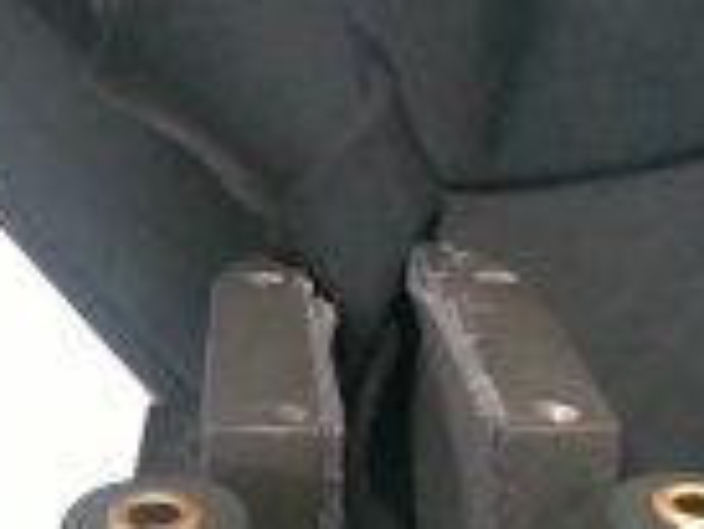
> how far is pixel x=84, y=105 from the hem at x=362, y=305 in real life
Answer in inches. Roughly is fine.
3
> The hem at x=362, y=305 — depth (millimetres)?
118
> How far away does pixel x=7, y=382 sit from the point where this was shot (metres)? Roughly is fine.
0.17
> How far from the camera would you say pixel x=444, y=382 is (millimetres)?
94
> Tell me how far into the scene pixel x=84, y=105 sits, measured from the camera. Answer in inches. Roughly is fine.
7
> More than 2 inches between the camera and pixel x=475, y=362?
Yes.
